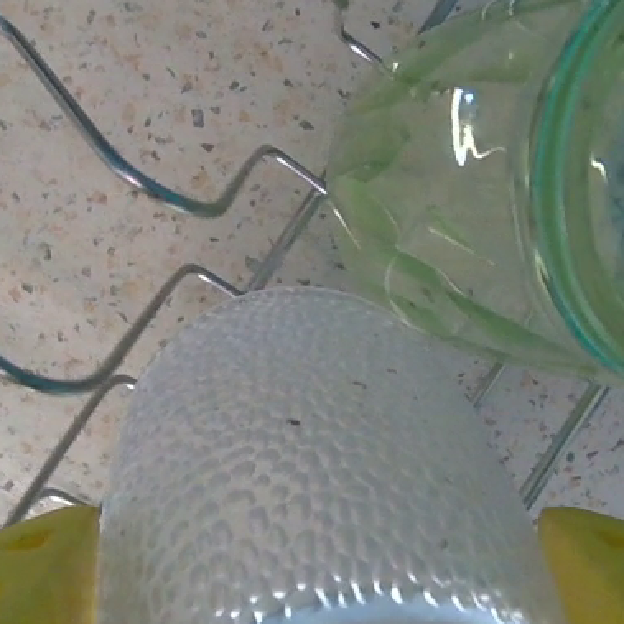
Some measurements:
gripper lateral delta to the pale green cup @ <575, 149>	Right 1 inch
vertical error from the gripper axis to the pale green cup @ <575, 149>, wrist view	Up 2 inches
